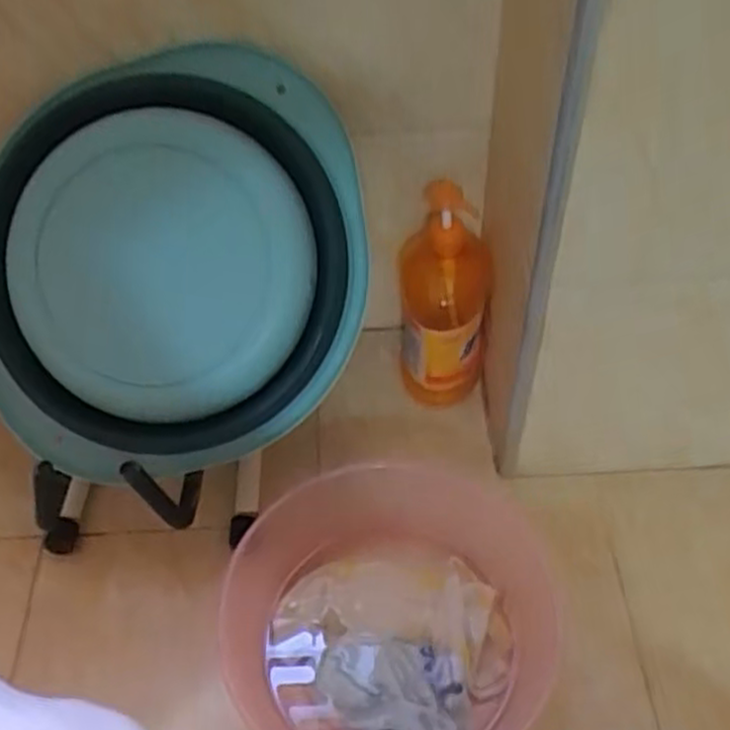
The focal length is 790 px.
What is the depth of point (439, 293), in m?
0.825
